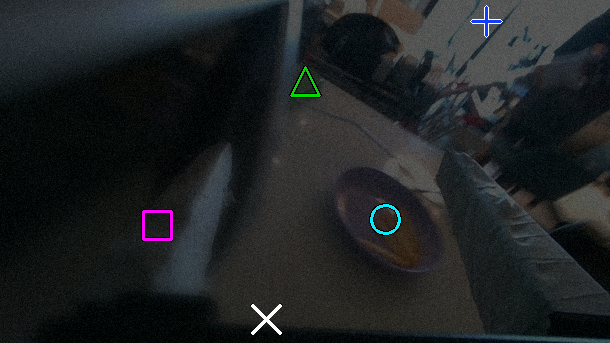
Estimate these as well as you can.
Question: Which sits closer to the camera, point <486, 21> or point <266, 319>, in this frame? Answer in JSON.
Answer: {"answer": "point <266, 319>"}

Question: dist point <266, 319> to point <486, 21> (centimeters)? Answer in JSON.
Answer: {"answer_cm": 457.5}

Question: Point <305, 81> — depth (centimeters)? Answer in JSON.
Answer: {"answer_cm": 66.8}

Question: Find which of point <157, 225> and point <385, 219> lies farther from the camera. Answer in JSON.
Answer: {"answer": "point <385, 219>"}

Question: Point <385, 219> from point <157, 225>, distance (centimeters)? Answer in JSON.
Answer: {"answer_cm": 44.6}

